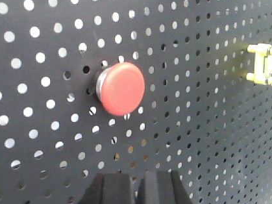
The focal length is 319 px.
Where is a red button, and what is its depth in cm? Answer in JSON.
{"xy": [122, 88], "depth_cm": 22.7}
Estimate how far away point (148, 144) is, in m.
0.29
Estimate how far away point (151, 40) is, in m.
0.27
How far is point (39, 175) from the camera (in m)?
0.23
